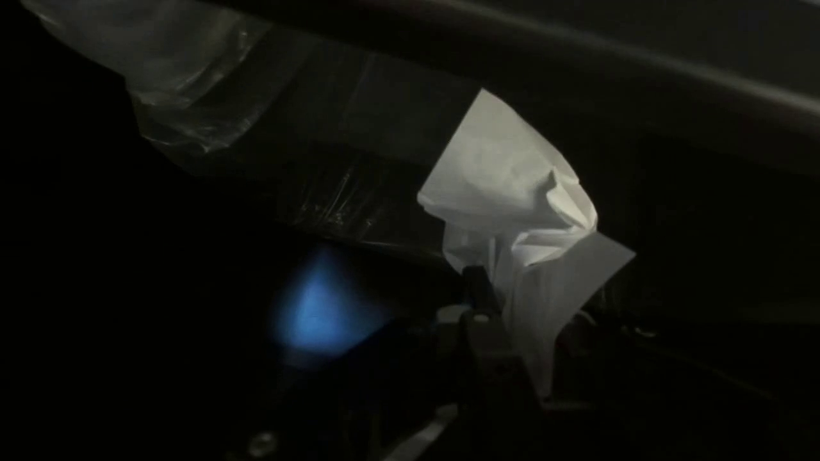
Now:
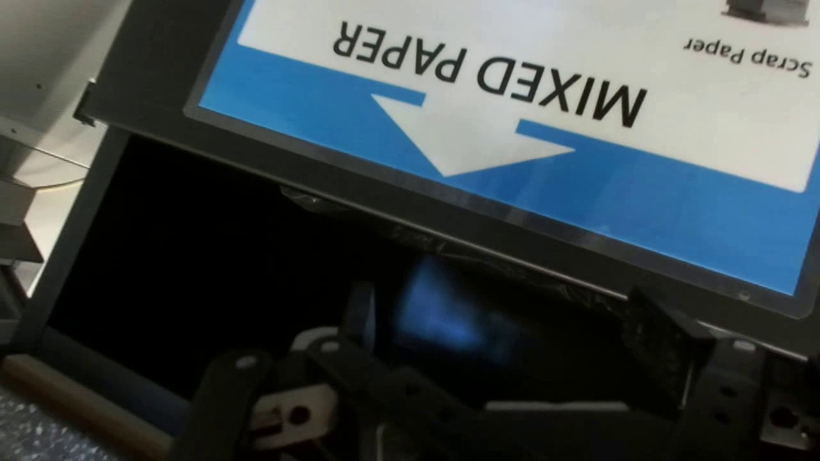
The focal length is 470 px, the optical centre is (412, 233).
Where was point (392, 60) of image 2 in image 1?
out of view
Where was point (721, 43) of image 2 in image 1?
out of view
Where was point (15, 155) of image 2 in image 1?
out of view
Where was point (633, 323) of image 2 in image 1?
on the gripper
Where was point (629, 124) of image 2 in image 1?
out of view
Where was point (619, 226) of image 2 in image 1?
out of view
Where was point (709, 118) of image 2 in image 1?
out of view
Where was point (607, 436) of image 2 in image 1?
on the gripper
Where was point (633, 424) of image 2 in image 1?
on the gripper
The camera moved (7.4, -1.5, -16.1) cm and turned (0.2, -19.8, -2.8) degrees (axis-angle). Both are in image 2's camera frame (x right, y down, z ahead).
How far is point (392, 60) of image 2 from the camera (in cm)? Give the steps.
In image 1: out of view, so can't triangulate
Depth by eye ~ 22.6 cm
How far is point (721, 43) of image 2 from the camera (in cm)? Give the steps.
In image 1: out of view, so can't triangulate
Depth by eye ~ 19.3 cm
